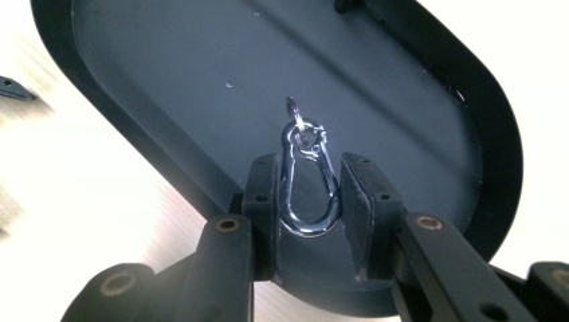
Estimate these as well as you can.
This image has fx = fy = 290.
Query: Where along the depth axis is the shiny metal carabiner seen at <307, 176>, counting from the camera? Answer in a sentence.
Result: The camera's distance to the shiny metal carabiner seen at <307, 176> comes out to 178 mm.
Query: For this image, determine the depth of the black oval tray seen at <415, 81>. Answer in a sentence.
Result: The black oval tray seen at <415, 81> lies at roughly 177 mm from the camera.
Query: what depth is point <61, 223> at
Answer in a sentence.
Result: From the viewpoint of this photo, point <61, 223> is 178 mm away.
